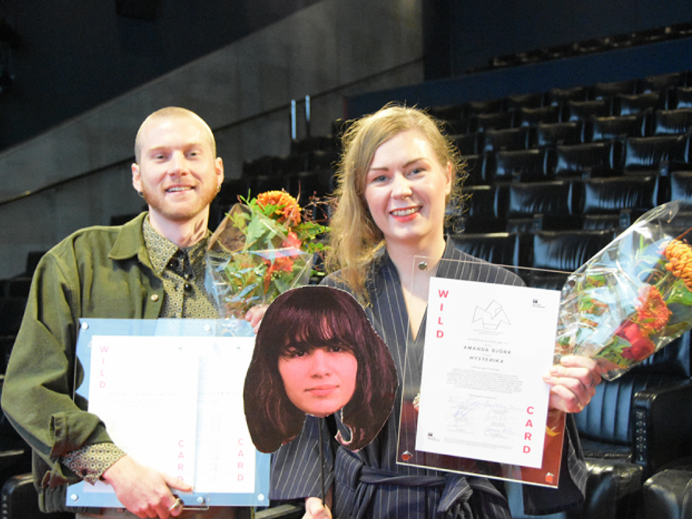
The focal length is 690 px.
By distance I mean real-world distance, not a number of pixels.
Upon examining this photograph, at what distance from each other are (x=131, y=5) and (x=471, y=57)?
4740 mm

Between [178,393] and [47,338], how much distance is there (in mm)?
266

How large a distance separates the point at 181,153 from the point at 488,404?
0.76 meters

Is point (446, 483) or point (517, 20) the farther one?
point (517, 20)

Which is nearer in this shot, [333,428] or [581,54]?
[333,428]

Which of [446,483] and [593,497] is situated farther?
[593,497]

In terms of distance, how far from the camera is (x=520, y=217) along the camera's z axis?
13.3 ft

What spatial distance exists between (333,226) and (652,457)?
134 cm

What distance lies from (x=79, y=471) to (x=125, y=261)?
0.40m

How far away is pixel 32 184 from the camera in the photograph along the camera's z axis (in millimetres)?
5693

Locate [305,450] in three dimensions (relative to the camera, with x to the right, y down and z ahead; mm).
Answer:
(-70, 330, 1188)

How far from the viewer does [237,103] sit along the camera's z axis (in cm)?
728

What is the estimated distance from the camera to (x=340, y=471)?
1.17 m

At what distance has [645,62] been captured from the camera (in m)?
6.37

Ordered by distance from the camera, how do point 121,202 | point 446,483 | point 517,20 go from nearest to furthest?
point 446,483 < point 121,202 < point 517,20

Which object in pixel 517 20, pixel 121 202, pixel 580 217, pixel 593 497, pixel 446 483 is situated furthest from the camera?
pixel 517 20

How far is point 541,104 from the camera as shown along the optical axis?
6.28 m

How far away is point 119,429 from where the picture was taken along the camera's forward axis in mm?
1266

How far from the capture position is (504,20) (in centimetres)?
910

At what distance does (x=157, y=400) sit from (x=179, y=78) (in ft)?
19.3

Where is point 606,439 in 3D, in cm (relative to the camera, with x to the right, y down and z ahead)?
(91, 63, 239)

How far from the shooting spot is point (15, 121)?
19.7 ft

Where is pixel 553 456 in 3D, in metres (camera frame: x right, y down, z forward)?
(0.33, 0.31, 1.07)
